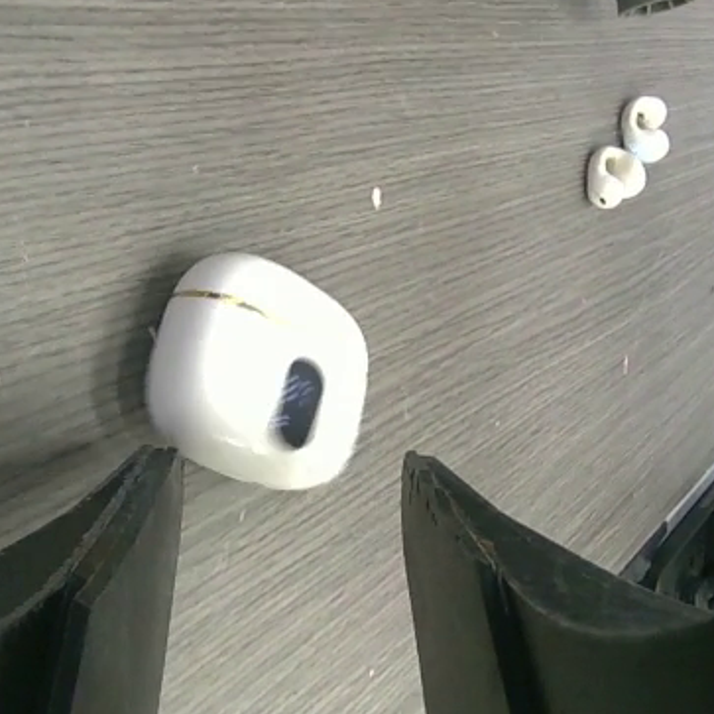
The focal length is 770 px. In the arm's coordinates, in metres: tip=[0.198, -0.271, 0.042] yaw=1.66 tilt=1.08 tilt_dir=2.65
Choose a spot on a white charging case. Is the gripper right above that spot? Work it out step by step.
White charging case: at (256, 386)
Going straight down, the gripper lands at: (269, 466)
Error right in the picture ≈ -0.003 m
Error up in the picture ≈ 0.015 m
Picture right, in the arm's axes = (cos(yaw), sin(yaw)) = (cos(1.66), sin(1.66)) = (-0.089, 0.996)
Picture up, in the arm's axes = (-sin(yaw), cos(yaw)) = (-0.996, -0.089)
Move = error right * picture right + error up * picture up = -0.003 * (-0.089, 0.996) + 0.015 * (-0.996, -0.089) = (-0.015, -0.004) m
New position = tip + move = (0.198, -0.271) + (-0.015, -0.004) = (0.183, -0.275) m
Distance to move = sqrt((-0.015)^2 + (-0.004)^2) = 0.016 m
Lined up (within 0.02 m)? 0.016 < 0.02, so yes
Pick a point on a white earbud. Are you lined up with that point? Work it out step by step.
White earbud: at (646, 115)
Going straight down, the gripper lands at: (269, 466)
Error right in the picture ≈ 0.226 m
Error up in the picture ≈ 0.118 m
Picture right, in the arm's axes = (cos(yaw), sin(yaw)) = (cos(1.66), sin(1.66)) = (-0.089, 0.996)
Picture up, in the arm's axes = (-sin(yaw), cos(yaw)) = (-0.996, -0.089)
Move = error right * picture right + error up * picture up = 0.226 * (-0.089, 0.996) + 0.118 * (-0.996, -0.089) = (-0.138, 0.215) m
New position = tip + move = (0.198, -0.271) + (-0.138, 0.215) = (0.060, -0.056) m
Distance to move = sqrt((-0.138)^2 + 0.215^2) = 0.255 m
Lined up (within 0.02 m)? 0.255 >= 0.02, so no
